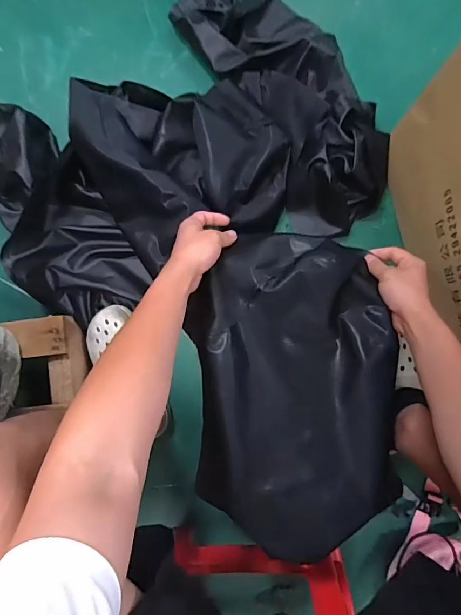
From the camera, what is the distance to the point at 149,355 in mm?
388

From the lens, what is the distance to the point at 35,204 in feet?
2.49

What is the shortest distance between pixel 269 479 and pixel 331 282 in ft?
0.95

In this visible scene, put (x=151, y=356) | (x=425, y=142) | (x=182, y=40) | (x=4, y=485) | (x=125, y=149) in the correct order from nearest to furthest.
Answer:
(x=4, y=485) → (x=151, y=356) → (x=425, y=142) → (x=125, y=149) → (x=182, y=40)

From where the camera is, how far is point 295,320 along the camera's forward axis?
55.0 centimetres

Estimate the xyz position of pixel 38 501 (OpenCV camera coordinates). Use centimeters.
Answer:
(-14.2, 14.3, 28.9)

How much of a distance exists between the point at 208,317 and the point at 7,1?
2.877 ft

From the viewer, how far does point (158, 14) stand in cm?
84.9

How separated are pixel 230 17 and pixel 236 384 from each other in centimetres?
72.6

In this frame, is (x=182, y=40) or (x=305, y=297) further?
(x=182, y=40)

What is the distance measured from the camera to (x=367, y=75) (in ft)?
2.82

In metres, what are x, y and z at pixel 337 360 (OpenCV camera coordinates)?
(0.152, 0.075, 0.557)

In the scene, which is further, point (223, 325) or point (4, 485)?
point (223, 325)

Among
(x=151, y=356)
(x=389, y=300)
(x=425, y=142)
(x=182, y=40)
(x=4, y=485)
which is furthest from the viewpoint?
(x=182, y=40)

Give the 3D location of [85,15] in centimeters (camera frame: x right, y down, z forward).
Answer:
(-31.7, -63.6, 85.4)

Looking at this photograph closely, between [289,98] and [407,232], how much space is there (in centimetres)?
35.5

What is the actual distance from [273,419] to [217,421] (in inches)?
3.19

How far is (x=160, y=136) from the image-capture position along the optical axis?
746 millimetres

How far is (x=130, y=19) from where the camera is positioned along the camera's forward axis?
850mm

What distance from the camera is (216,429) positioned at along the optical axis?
565 millimetres

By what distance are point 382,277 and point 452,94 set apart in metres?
0.27

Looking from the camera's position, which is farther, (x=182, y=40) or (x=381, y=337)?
(x=182, y=40)

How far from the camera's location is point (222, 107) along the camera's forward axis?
79.3 cm
